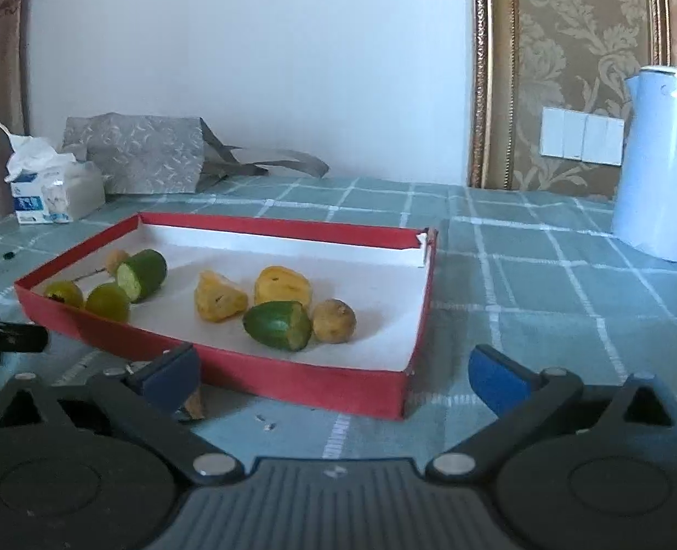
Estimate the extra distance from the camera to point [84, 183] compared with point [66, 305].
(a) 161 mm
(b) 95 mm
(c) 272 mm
c
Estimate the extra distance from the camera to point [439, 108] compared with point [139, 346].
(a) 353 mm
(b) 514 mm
b
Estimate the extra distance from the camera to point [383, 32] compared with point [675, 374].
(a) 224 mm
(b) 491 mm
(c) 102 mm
b
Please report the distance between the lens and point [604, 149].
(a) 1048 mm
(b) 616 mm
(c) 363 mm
b
